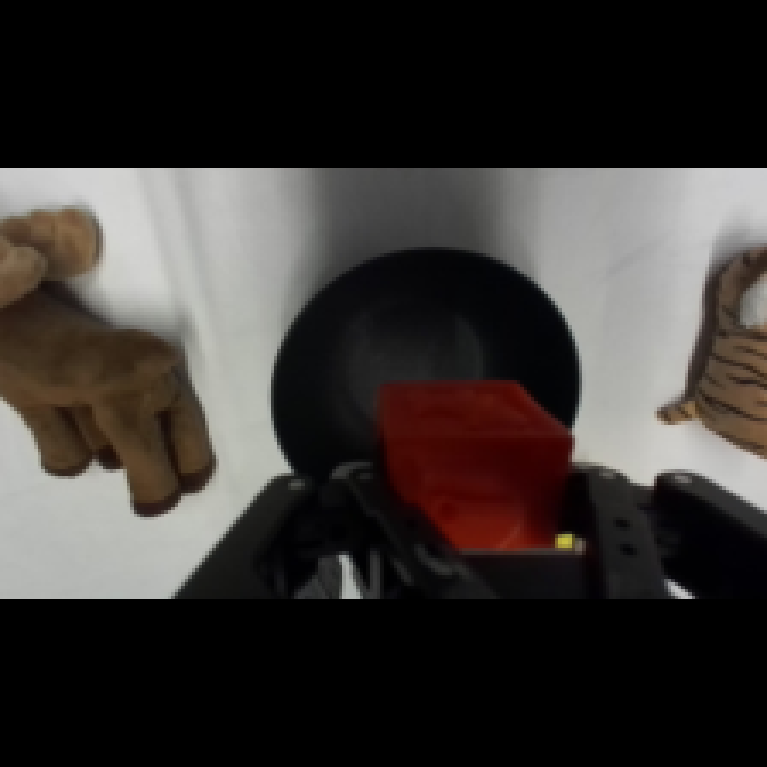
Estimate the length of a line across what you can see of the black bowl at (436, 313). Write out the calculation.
Physical span ≈ 16.1 cm
Edges: (276, 383), (564, 322)
Span in the image = √((564 - 276)² + (383 - 322)²) = 294 px
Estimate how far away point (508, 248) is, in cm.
26.6
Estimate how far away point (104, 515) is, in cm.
33.2
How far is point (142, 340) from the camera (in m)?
0.240
